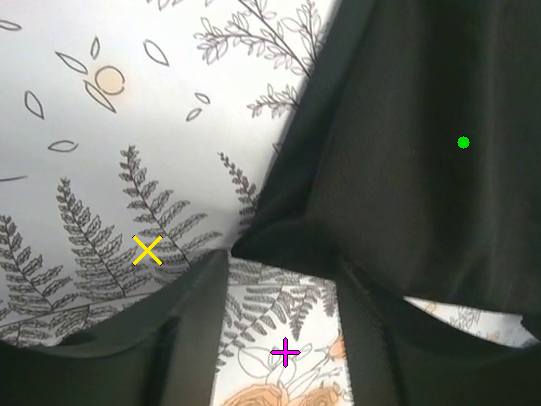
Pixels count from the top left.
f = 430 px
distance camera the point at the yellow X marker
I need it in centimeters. The point at the yellow X marker sits about 13.8 cm away.
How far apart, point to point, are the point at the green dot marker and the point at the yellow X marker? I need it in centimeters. About 12.6 cm apart.
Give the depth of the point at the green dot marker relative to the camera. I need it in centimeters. The camera is 16.6 cm from the point at the green dot marker.
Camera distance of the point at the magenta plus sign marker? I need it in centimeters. The camera is 18.9 cm from the point at the magenta plus sign marker.
